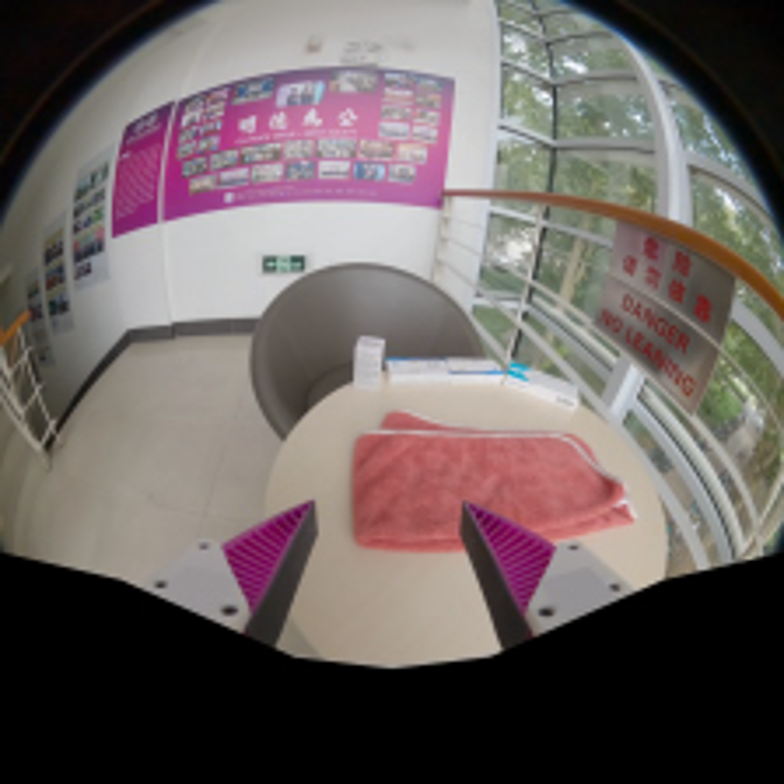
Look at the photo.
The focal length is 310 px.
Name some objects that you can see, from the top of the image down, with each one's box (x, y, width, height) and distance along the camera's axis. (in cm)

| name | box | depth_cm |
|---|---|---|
| green exit sign | [262, 256, 42, 17] | 203.2 |
| gray chair | [248, 262, 235, 176] | 100.2 |
| small white box | [354, 336, 31, 52] | 47.7 |
| small white box | [385, 357, 63, 28] | 53.7 |
| small white box | [448, 357, 56, 28] | 55.6 |
| small white box | [504, 364, 77, 46] | 53.1 |
| red towel | [354, 413, 280, 140] | 33.8 |

